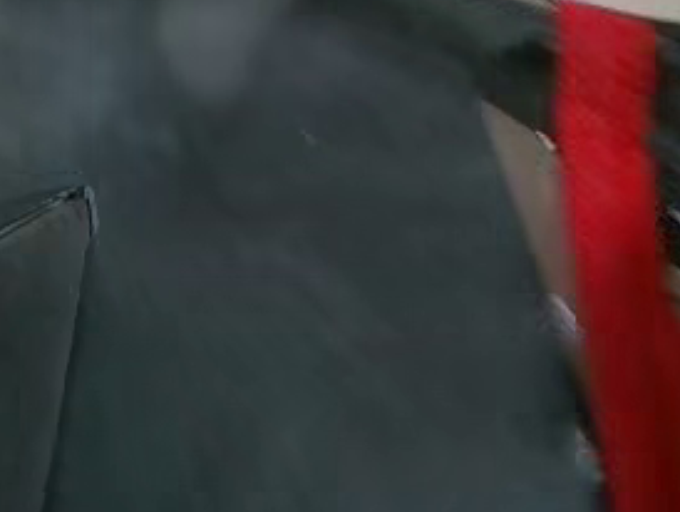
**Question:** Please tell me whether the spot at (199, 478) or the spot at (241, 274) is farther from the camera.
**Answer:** The spot at (241, 274).

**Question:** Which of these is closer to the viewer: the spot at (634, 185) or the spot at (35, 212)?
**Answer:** The spot at (35, 212).

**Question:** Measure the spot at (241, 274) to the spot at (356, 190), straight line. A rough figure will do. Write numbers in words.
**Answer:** Two centimetres.

